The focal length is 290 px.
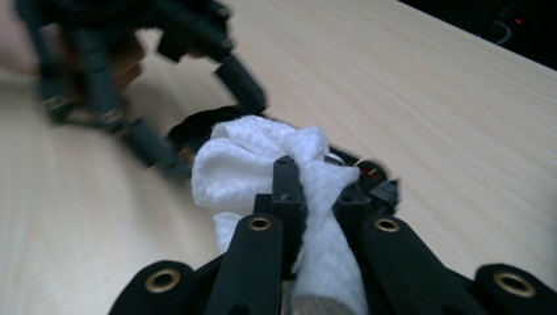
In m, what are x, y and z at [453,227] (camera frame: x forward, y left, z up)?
(0.182, -0.113, -0.045)

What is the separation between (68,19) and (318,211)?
15.0cm

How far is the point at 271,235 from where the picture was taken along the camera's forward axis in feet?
0.21

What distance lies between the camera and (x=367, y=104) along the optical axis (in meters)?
0.27

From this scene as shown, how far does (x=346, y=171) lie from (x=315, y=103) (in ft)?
0.60

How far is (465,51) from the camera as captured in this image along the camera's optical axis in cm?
36.4

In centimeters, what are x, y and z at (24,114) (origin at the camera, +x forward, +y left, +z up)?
(22.3, 20.0, 3.3)

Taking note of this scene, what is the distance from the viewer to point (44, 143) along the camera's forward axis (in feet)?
0.67

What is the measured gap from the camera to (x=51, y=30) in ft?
0.46

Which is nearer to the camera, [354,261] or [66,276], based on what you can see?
[354,261]

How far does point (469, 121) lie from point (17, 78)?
41.2 cm

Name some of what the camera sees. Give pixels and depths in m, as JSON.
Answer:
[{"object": "crumpled white cloth", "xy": [263, 160], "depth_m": 0.094}]

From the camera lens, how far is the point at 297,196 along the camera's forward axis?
0.07 metres

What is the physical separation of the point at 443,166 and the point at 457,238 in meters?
0.06

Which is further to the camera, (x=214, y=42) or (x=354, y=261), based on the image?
(x=214, y=42)

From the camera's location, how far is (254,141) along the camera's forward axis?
9.4 centimetres

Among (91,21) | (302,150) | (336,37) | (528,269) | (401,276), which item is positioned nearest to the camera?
(401,276)

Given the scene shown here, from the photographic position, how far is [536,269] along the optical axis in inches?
6.54
